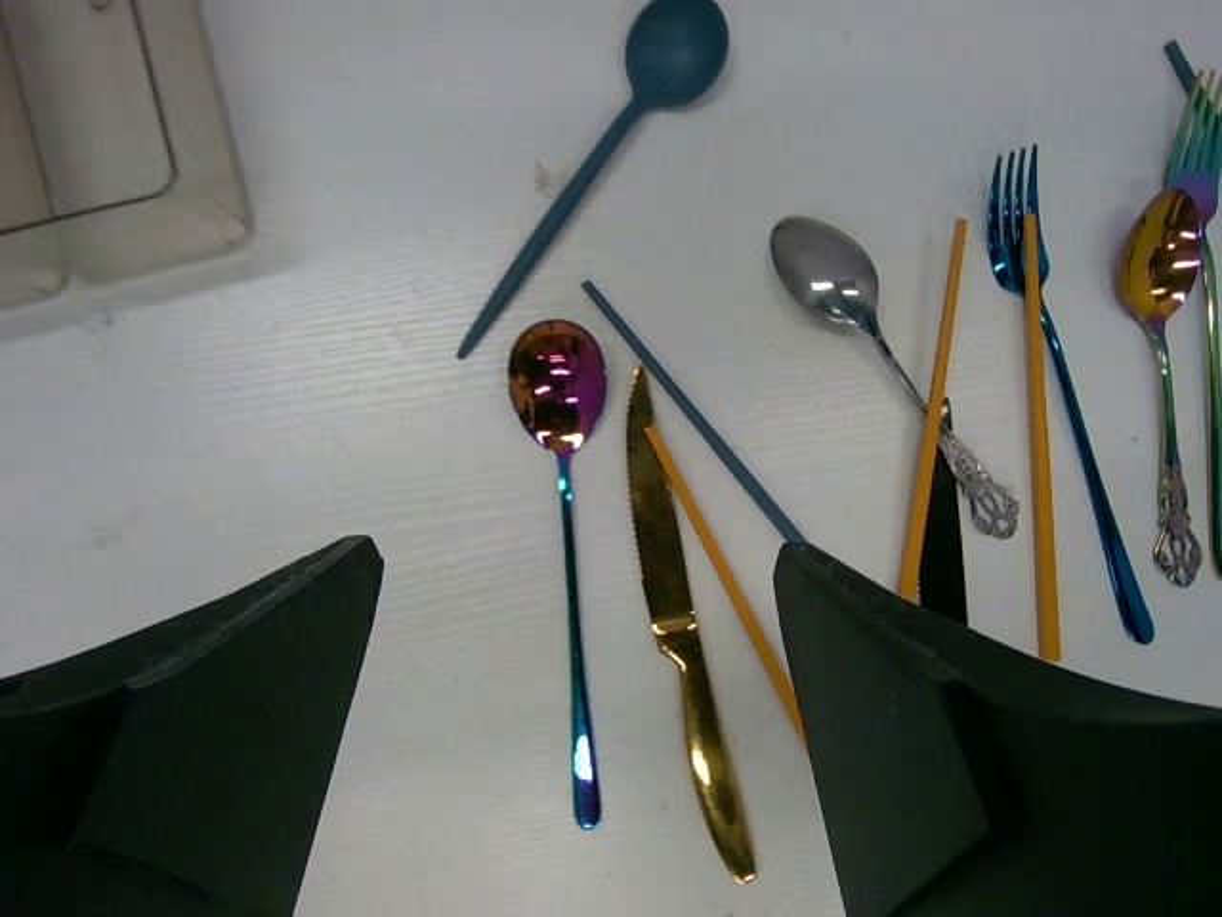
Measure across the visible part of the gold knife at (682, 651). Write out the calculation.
True span ≈ 19.9 cm
Endpoints: (628, 409), (733, 877)
Apparent span = √((733 - 628)² + (877 - 409)²) = 480 px
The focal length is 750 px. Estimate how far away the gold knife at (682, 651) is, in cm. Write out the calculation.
Distance = focal length × true span / apparent span = 750 × 19.9 / 480 = 31.1 cm
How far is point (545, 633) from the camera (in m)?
0.308
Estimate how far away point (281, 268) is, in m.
0.307
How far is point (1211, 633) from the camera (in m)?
0.314
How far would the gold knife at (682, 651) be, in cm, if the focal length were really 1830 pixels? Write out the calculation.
Distance = focal length × true span / apparent span = 1830 × 19.9 / 480 = 75.9 cm
